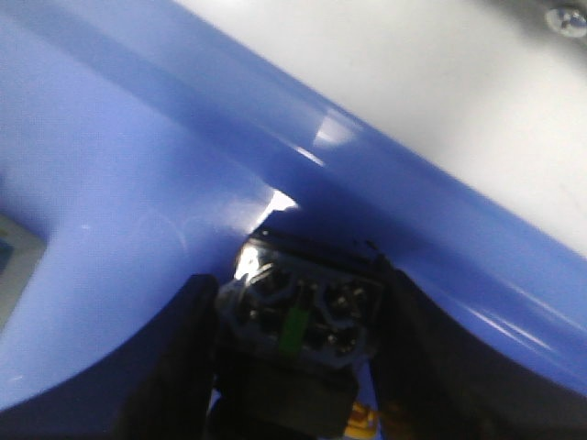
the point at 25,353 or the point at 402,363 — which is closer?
the point at 402,363

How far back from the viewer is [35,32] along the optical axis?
0.407 feet

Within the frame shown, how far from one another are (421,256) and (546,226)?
0.035 m

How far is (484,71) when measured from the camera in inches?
4.85

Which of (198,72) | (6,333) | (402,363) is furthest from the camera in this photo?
(6,333)

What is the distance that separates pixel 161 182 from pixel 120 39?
0.038 metres

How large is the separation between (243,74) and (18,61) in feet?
0.217

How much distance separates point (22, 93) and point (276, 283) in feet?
0.296

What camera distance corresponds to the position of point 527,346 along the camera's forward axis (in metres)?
0.126

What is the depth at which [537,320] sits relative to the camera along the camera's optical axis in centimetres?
11.9

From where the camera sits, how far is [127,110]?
12.5 centimetres

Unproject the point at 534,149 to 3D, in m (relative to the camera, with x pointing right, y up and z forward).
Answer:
(0.065, 0.013, 0.122)

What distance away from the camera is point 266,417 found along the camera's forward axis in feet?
0.332

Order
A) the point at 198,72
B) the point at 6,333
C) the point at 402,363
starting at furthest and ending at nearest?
the point at 6,333 > the point at 198,72 > the point at 402,363

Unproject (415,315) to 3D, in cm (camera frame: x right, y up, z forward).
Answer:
(2.4, -2.3, 9.1)

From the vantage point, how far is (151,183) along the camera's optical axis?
5.01 inches

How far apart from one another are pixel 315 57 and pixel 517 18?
0.055 meters

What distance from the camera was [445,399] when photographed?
0.232 ft

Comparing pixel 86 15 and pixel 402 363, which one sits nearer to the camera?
pixel 402 363

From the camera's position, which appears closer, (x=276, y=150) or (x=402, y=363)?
(x=402, y=363)

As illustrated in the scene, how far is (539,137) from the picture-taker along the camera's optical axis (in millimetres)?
122

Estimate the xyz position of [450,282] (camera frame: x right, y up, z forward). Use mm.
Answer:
(43, -23, 123)

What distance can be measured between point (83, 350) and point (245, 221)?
0.063 meters
